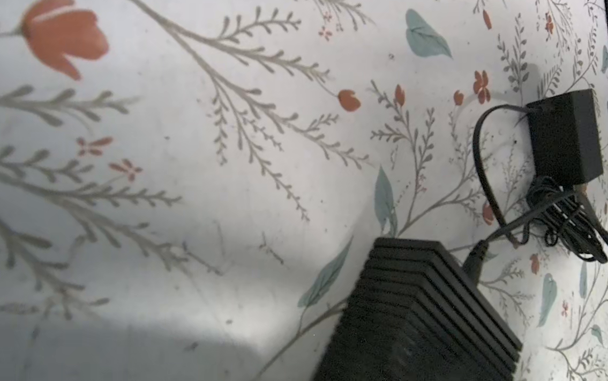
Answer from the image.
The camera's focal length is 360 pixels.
- depth order the point at x=599, y=43 vs the point at x=180, y=251 - farther: point at x=599, y=43
- depth at the point at x=427, y=75 (cm): 15.5
- sensor-to-point at x=569, y=214 distance (cm): 19.1
- distant one of the point at x=68, y=100, the point at x=263, y=68: point at x=263, y=68
- spatial distance the point at x=180, y=251 to the point at x=427, y=75 (cm): 12.1
- depth reading for the point at x=189, y=63 (cm): 10.0
- d(the point at x=569, y=214, the point at x=599, y=43) (cm): 19.3
